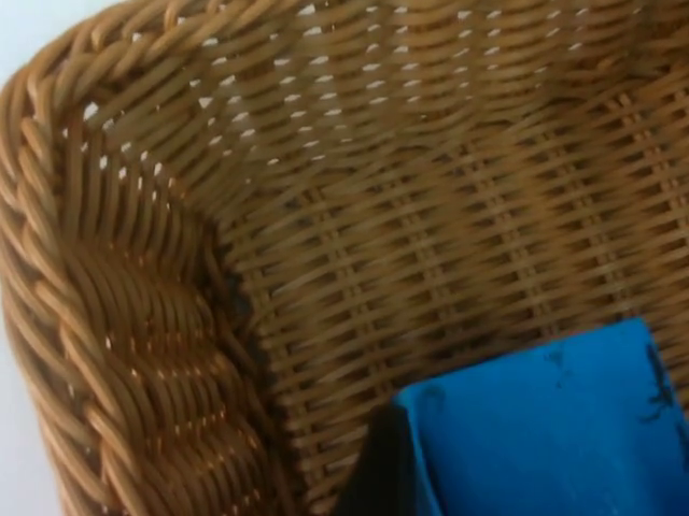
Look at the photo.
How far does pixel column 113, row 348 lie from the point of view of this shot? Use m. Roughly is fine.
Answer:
Its depth is about 0.13 m.
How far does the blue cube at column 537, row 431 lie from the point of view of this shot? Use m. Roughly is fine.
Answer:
Its depth is about 0.12 m.
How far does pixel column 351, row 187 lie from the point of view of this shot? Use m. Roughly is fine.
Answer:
Its depth is about 0.19 m.
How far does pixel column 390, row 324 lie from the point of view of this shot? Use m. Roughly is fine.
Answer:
Its depth is about 0.18 m.
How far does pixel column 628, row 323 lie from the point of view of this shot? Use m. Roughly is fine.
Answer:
Its depth is about 0.13 m.
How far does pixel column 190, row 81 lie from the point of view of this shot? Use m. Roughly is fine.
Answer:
Its depth is about 0.15 m.
